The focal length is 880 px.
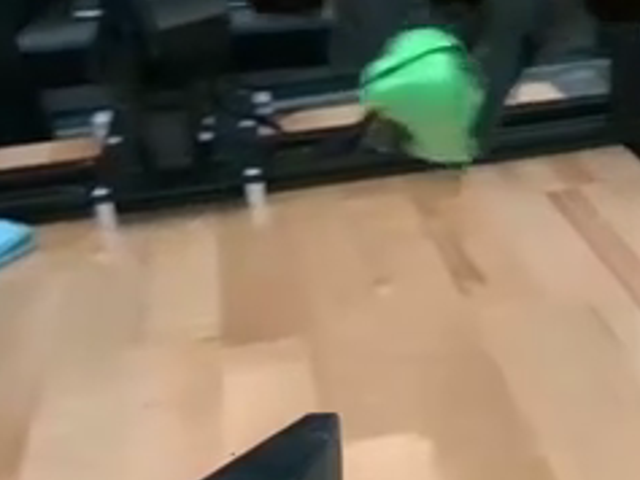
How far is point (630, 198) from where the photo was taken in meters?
0.611

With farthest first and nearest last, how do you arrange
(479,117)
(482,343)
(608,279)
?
(608,279) > (482,343) > (479,117)

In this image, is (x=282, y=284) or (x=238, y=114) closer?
(x=282, y=284)

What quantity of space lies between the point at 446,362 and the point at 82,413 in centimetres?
18.7

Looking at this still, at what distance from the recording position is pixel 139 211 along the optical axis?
674 mm

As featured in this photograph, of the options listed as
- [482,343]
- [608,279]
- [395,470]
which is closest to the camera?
[395,470]

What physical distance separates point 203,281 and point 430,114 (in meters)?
0.289

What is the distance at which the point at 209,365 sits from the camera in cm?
48.4

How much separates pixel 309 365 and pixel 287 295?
0.080 metres

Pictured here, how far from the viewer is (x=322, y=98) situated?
818mm

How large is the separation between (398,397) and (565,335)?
104 millimetres

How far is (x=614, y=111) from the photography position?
2.261 feet

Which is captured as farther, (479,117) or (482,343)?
(482,343)

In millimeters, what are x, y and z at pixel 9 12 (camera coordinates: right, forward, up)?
(-300, 939, 224)

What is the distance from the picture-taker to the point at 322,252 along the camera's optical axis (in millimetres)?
589

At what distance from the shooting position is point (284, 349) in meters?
0.491

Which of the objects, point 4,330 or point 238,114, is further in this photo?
point 238,114

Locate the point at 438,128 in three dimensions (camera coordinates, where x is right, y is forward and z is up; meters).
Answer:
(0.044, 0.319, 0.041)

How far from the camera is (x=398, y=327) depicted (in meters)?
0.493

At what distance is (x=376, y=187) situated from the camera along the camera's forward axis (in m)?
0.671

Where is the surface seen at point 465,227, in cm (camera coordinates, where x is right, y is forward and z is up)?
(10.1, 59.4, 0.8)

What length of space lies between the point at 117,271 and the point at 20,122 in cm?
45.9

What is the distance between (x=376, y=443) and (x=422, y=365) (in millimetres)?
64
